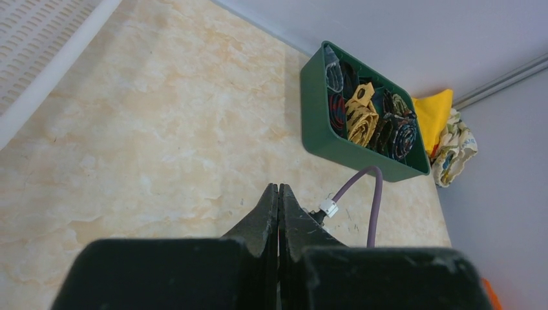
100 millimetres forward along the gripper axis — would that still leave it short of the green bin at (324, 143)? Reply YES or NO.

YES

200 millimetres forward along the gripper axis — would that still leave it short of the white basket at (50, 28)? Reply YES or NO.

YES

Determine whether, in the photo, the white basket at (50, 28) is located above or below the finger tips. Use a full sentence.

The white basket at (50, 28) appears above the finger tips in the photo.

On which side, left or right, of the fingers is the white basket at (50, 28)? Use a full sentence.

Horizontally, the white basket at (50, 28) is offset from the gripper to the left.

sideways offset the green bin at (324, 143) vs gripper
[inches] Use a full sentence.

The TCP must translate sideways to align with the green bin at (324, 143), by 3.2 inches to the right.

